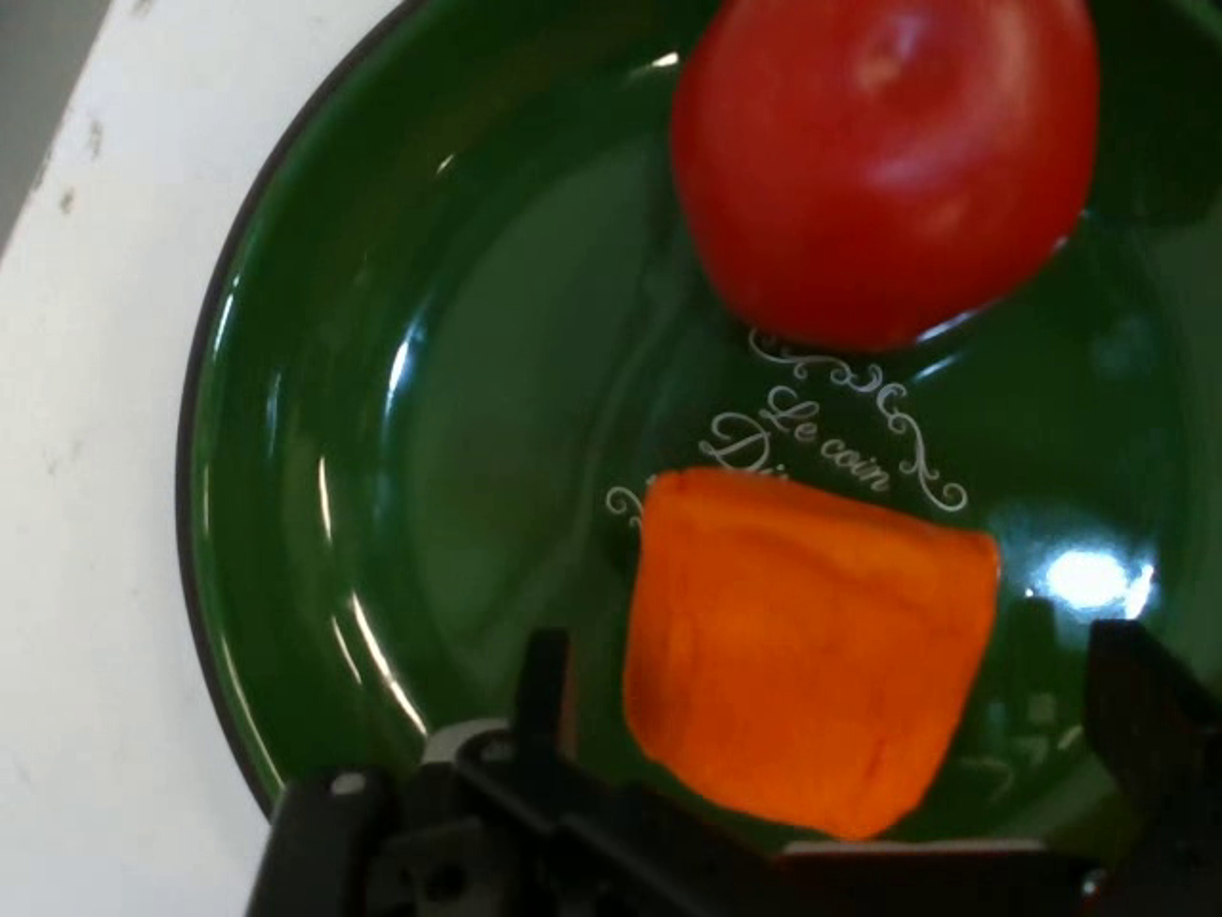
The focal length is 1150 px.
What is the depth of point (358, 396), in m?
0.247
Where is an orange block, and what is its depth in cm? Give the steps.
Position in the image: (802, 658)
Edges: (631, 610), (965, 702)
Size in the image = √((965 - 631)² + (702 - 610)²) = 346 px
Real size ≈ 5.5 cm
Distance = focal length · real size / size in the image = 1150 · 5.5 / 346 = 18.3 cm
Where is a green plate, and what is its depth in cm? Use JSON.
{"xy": [382, 499], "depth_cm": 24.7}
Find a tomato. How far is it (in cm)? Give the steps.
Position in the image: (883, 165)
Edges: (674, 175), (1091, 175)
Size in the image = 1091 - 674 = 417 px
Real size ≈ 6.8 cm
Distance = focal length · real size / size in the image = 1150 · 6.8 / 417 = 18.8 cm
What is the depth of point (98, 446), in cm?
26.7
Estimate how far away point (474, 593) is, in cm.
24.4
